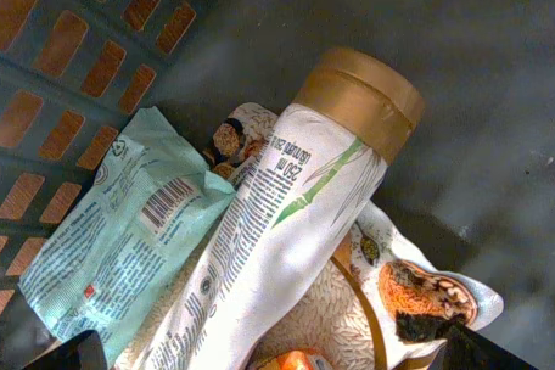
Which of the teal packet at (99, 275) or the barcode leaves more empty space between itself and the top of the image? the teal packet
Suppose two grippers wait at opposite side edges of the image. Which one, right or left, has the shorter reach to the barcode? left
